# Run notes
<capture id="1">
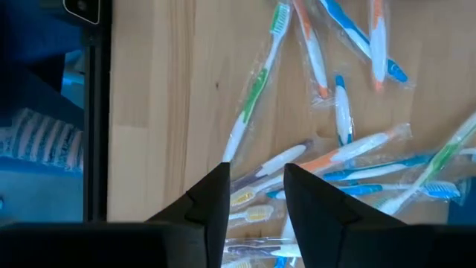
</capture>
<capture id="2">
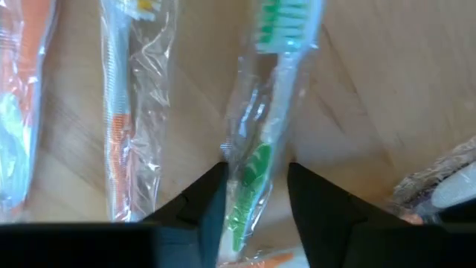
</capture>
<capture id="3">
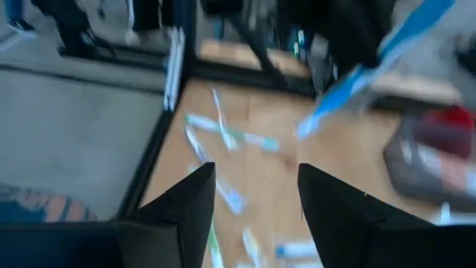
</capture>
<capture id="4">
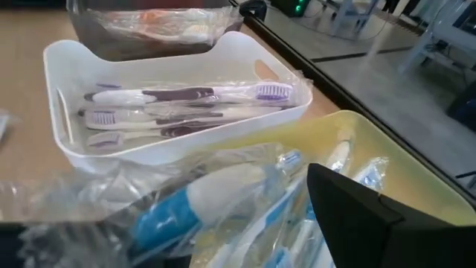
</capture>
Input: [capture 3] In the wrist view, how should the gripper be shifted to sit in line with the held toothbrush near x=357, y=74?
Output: You'd go 6.8 centimetres right and 3.6 centimetres up.
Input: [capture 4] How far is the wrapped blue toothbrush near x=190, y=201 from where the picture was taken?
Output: The depth is 7.9 centimetres.
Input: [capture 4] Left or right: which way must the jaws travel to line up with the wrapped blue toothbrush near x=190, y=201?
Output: I'm going with left.
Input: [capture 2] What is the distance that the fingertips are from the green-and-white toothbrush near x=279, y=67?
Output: Close to 5.1 centimetres.
